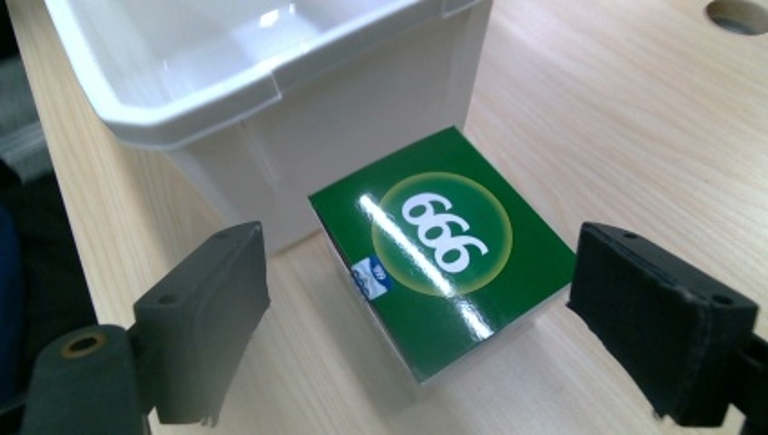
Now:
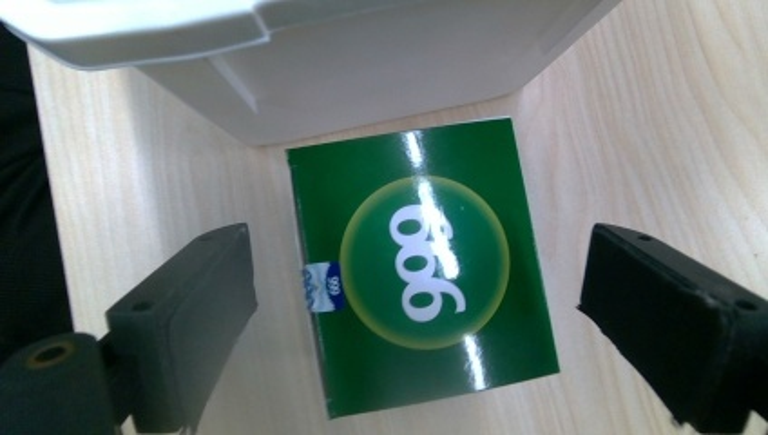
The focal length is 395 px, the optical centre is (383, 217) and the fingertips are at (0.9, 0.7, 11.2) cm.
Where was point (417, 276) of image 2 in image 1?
[440, 241]
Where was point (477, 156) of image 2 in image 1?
[445, 153]
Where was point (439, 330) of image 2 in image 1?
[475, 273]
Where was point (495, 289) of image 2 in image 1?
[503, 231]
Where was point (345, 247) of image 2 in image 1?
[376, 241]
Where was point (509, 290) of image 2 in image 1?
[515, 227]
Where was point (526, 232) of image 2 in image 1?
[507, 188]
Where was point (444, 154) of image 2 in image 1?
[424, 158]
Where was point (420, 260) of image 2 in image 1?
[437, 229]
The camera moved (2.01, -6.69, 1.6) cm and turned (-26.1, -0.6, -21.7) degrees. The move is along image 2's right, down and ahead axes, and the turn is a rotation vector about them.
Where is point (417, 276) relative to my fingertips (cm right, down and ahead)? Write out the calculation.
Same point in image 1: (440, 241)
Lens distortion: small
Without the rotation = (440, 241) rotated by (26.1, 0.6, 21.7) degrees = (470, 80)
Shift in y = 80 - 276 = -196 px
Pixels from centre = 80 - 217 = -137 px
Depth = (focal length * move down - pixels from centre * move ahead) / shift = (395 * (-6.69) - (-137) * 1.6) / (-196) = (-2642.55 - (-219.2)) / (-196) = -2423.35 / (-196) = 12.4 cm
Right of the camera = (x - centre x) * depth / focal length = (417 - 383) * 12.4 / 395 = 1.1 cm
Down from the camera = (y - centre y) * depth / focal length = (276 - 217) * 12.4 / 395 = 1.9 cm
Offset = (right, down, depth) - fingertips = (1.1, 1.9, 12.4) - (0.9, 0.7, 11.2) = (0.2, 1.2, 1.2) cm
Between the fingers? maybe
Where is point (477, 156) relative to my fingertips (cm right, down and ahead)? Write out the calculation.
Same point in image 1: (445, 153)
Lens distortion: small
Without the rotation = (445, 153) rotated by (26.1, 0.6, 21.7) degrees = (523, -20)
Shift in y = -20 - 156 = -176 px
Pixels from centre = -20 - 217 = -237 px
Depth = (focal length * move down - pixels from centre * move ahead) / shift = (395 * (-6.69) - (-237) * 1.6) / (-176) = (-2642.55 - (-379.2)) / (-176) = -2263.35 / (-176) = 12.9 cm
Right of the camera = (x - centre x) * depth / focal length = (477 - 383) * 12.9 / 395 = 3.1 cm
Down from the camera = (y - centre y) * depth / focal length = (156 - 217) * 12.9 / 395 = -2.0 cm
Offset = (right, down, depth) - fingertips = (3.1, -2.0, 12.9) - (0.9, 0.7, 11.2) = (2.2, -2.7, 1.7) cm
Between the fingers? no
